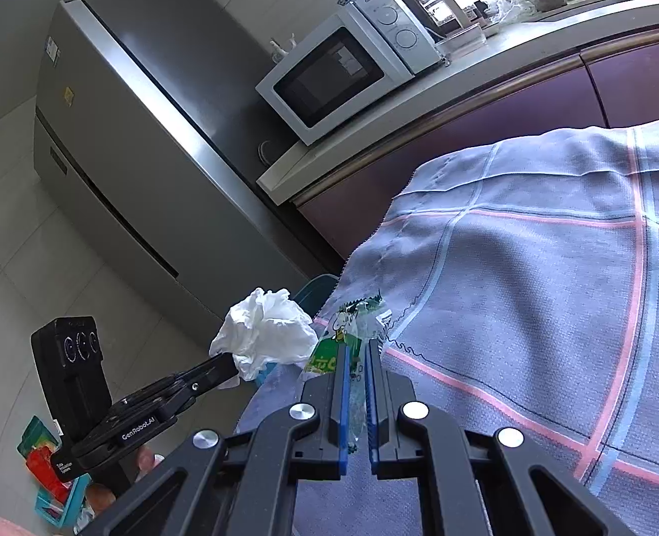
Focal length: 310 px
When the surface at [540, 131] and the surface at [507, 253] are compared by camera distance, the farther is the surface at [540, 131].
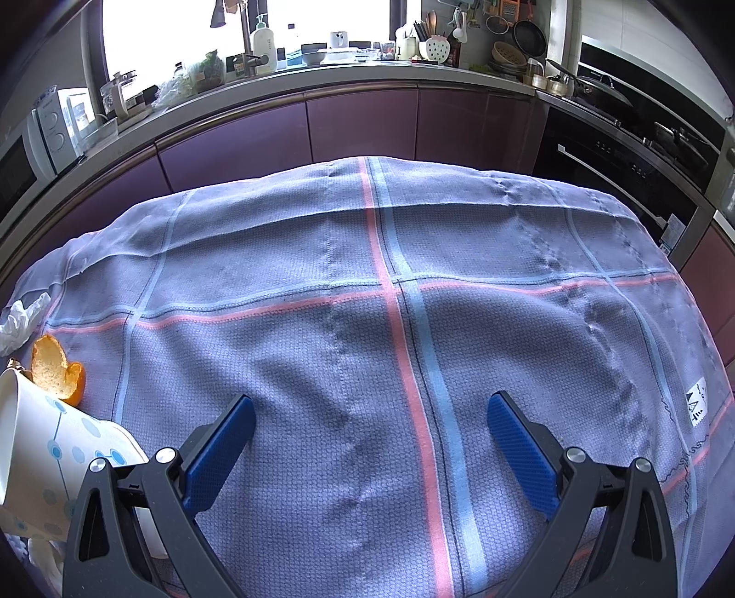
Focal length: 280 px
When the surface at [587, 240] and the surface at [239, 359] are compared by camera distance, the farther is the surface at [587, 240].
